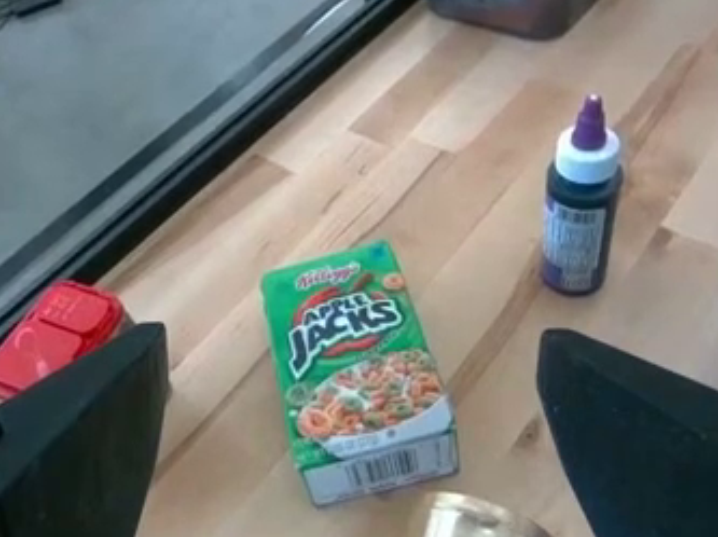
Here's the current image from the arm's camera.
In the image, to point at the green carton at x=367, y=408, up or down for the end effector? Down
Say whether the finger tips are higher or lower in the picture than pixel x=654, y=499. Higher
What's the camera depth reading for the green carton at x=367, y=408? Approx. 0.313 meters
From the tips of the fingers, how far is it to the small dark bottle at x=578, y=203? Approx. 0.256 meters
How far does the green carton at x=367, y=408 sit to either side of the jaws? 0.024 meters right
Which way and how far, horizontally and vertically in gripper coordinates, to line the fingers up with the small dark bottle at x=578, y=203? 0.126 meters right, 0.044 meters down
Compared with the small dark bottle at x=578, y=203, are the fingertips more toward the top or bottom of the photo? Bottom
